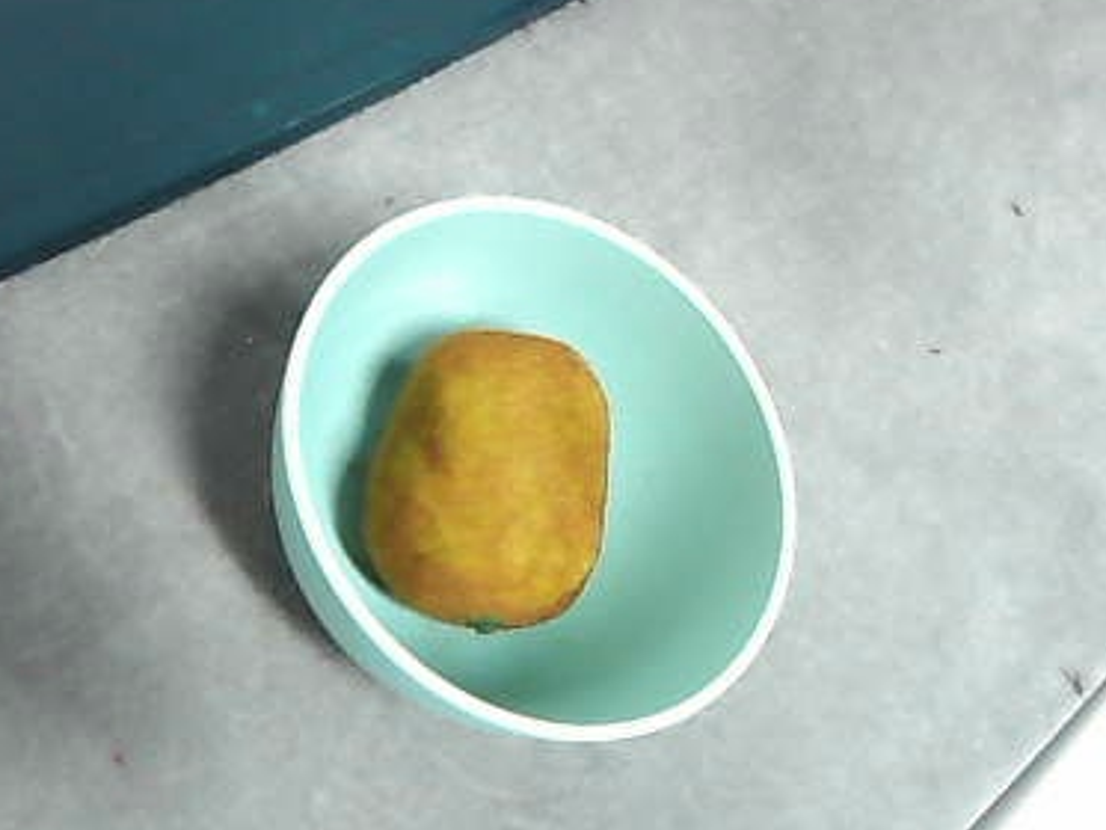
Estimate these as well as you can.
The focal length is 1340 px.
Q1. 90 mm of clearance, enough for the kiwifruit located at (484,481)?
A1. Yes.

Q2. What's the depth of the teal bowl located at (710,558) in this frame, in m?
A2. 0.313 m.

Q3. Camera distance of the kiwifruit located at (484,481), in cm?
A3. 28.6 cm.

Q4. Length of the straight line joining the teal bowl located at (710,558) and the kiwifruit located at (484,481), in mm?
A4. 62 mm.

